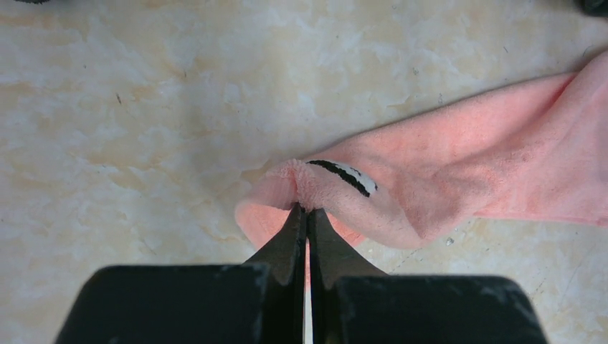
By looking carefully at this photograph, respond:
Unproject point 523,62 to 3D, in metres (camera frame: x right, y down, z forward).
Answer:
(0.224, -0.114, 0.321)

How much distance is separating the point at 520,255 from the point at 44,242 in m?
0.458

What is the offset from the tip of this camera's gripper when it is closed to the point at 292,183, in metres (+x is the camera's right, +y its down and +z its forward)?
(-0.008, -0.014, 0.009)

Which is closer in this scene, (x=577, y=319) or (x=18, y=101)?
(x=18, y=101)

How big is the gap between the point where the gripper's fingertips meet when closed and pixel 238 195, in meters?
0.139

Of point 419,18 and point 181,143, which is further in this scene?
point 419,18

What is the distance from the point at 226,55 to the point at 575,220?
16.19 inches

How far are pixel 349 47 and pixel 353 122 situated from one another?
0.069m

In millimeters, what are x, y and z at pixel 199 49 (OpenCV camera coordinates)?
(-92, -102, 258)

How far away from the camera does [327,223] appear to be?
118 millimetres

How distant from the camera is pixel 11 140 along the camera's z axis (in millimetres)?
236

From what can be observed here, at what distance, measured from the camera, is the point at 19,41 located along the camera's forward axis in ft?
0.763

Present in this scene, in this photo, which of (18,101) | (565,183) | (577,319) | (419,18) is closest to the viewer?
(18,101)

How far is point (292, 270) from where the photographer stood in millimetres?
75

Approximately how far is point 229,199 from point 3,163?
0.563 feet

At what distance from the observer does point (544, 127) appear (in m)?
0.305

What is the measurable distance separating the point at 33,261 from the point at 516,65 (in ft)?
1.573

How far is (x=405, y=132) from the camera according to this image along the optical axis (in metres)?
0.291

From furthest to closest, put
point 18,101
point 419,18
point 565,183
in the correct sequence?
point 565,183
point 419,18
point 18,101

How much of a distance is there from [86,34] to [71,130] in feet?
0.251

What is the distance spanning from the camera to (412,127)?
0.292 m

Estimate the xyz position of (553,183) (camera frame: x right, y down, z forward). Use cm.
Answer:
(26.6, 1.2, 33.3)

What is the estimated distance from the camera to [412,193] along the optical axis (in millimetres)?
288

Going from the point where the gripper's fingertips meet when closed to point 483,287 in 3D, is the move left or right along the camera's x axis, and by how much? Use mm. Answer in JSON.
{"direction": "right", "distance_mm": 18}

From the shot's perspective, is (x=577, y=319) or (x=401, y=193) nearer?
(x=401, y=193)

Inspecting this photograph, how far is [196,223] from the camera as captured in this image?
0.879 ft

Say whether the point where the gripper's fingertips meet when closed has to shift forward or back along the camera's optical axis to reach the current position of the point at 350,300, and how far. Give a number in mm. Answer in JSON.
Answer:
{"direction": "back", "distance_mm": 112}
